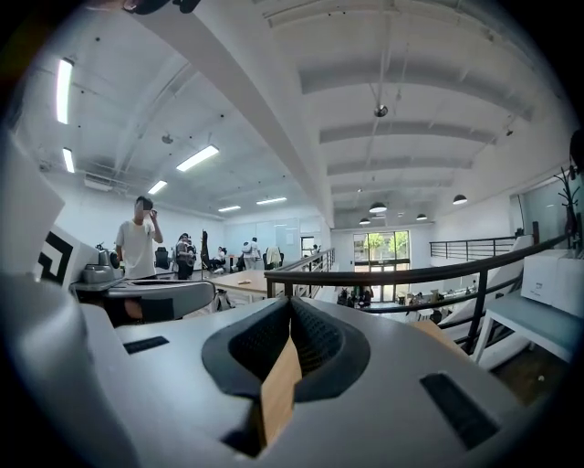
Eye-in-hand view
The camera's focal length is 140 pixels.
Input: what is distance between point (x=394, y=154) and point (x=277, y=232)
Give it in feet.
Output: 16.8 ft
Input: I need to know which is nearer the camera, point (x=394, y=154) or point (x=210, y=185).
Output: Point (x=394, y=154)
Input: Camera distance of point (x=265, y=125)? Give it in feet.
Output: 3.1 ft
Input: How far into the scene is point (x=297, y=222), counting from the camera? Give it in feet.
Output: 19.5 ft
